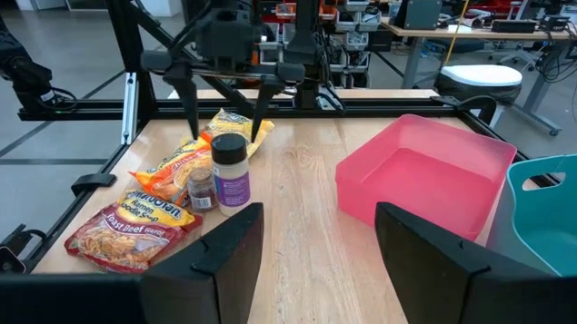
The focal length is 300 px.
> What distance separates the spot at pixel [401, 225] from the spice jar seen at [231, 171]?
30.3 centimeters
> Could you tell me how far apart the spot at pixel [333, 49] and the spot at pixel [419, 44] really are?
73.3 centimeters
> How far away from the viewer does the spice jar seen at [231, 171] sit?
36.9 centimeters
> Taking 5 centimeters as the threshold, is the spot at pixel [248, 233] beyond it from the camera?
yep
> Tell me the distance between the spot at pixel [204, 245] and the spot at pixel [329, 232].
34.2 centimeters
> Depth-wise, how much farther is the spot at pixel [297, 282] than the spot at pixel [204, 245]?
26.2 centimeters
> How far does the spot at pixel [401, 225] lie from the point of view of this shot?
8.5 centimeters
